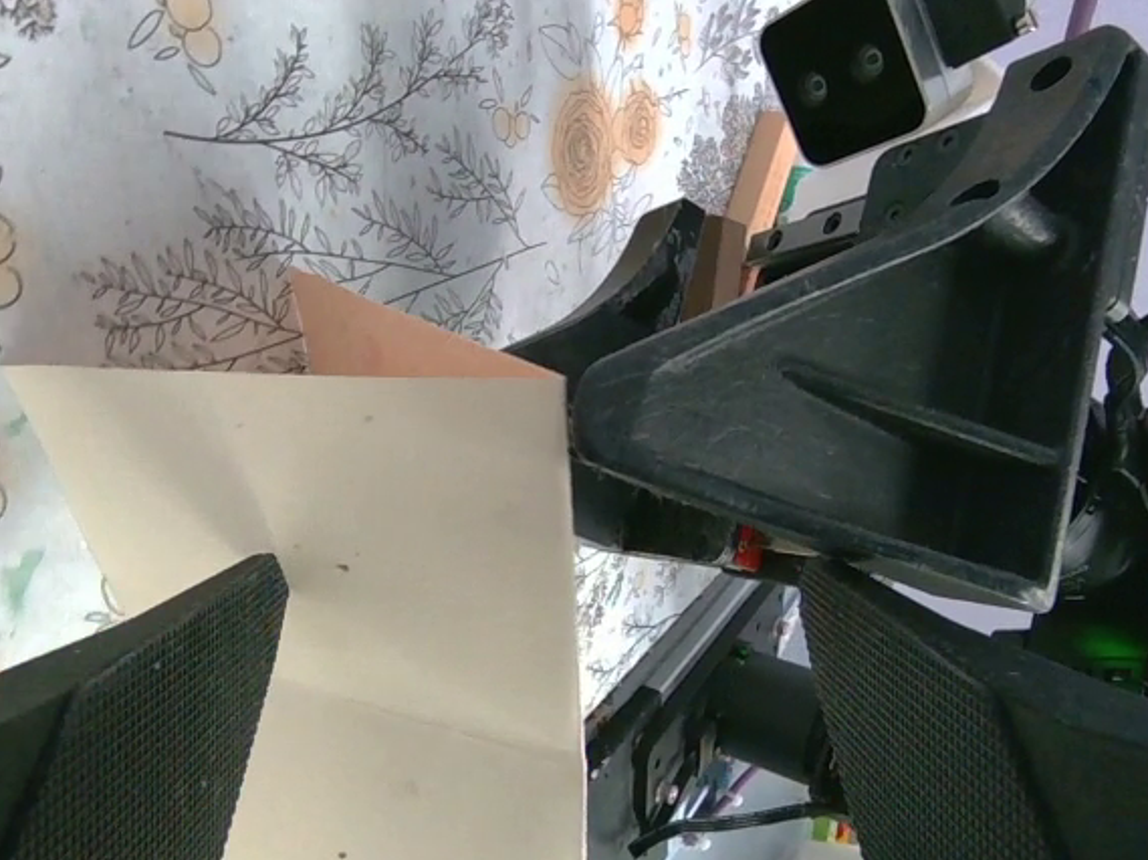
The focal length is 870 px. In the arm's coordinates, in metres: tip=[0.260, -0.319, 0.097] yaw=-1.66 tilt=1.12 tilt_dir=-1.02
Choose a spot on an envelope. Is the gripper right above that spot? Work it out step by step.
Envelope: pixel (378, 469)
Going straight down, the gripper lands at: (214, 475)
Gap right in the picture ≈ -0.023 m, ignoring height (the point only appears right of the landing spot because of the viewpoint)
Gap up in the picture ≈ 0.021 m
Picture right, in the arm's axes = (cos(yaw), sin(yaw)) = (cos(-1.66), sin(-1.66)) = (-0.089, -0.996)
Picture up, in the arm's axes = (-sin(yaw), cos(yaw)) = (0.996, -0.089)
Move = gap right × picture right + gap up × picture up = -0.023 × (-0.089, -0.996) + 0.021 × (0.996, -0.089) = (0.023, 0.021) m
New position = tip + move = (0.260, -0.319) + (0.023, 0.021) = (0.283, -0.298) m
Length of the move = √(0.023² + 0.021²) = 0.031 m
Lined up (within 0.02 m)? 0.031 ≥ 0.02, so no
